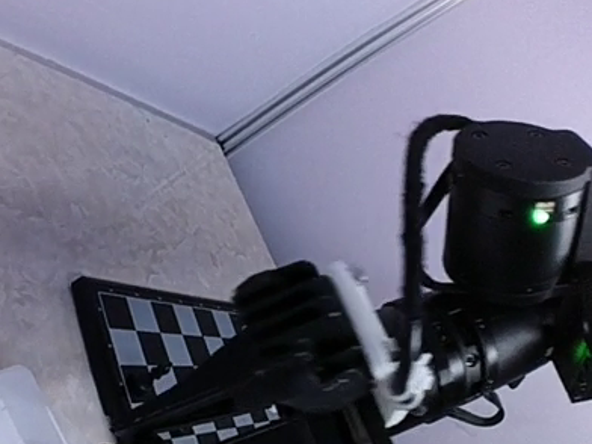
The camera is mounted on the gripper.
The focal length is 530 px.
[request] Report the depth value at point (496, 30). Measure in metres. Answer in JSON.
[reply] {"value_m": 0.798}
[request] i need the depth for point (429, 429)
Measure in metres. Answer in JSON.
[reply] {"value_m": 0.757}
[request] Need to know if point (135, 100) is further from the camera than point (322, 67). Answer in JSON.
[reply] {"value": false}
[request] Point (329, 148) is how far from the camera, in metres? Answer in JSON.
[reply] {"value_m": 0.890}
